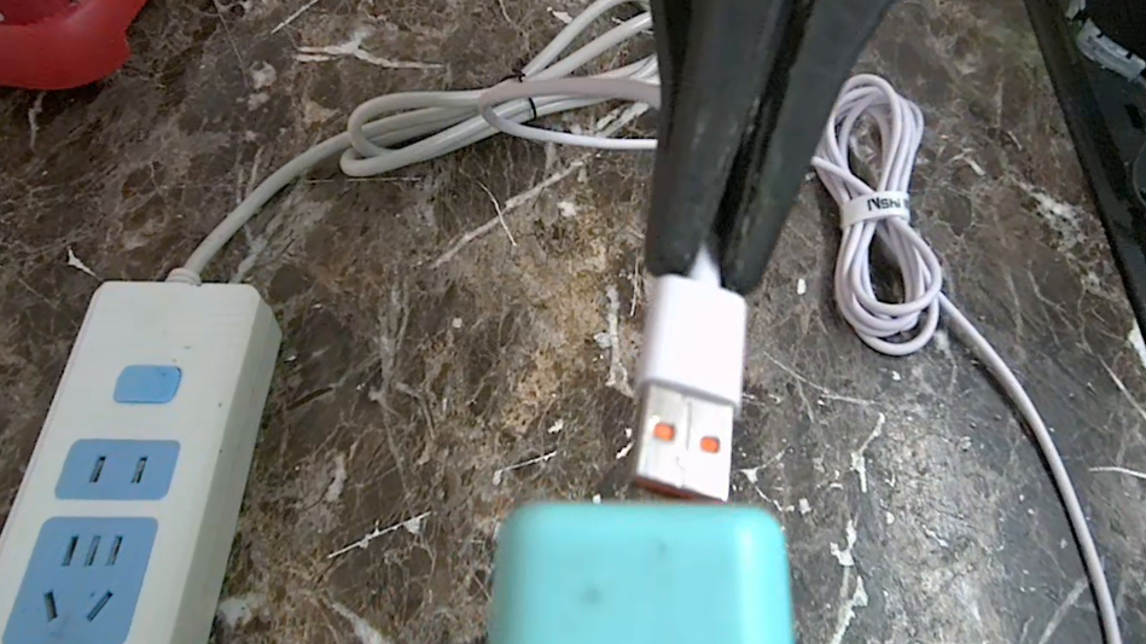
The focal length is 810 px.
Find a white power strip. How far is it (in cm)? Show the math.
Position in the image: (85, 638)
Edge pixels: (23, 480), (227, 558)
Span in pixels = sqrt((227 - 23)^2 + (558 - 480)^2) = 218 px
Real span: about 6.5 cm
Distance from the camera = focal length * real span / span in pixels = 810 * 6.5 / 218 = 24.2 cm
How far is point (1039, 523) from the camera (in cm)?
29.6
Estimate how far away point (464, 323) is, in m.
0.324
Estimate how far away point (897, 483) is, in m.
0.300
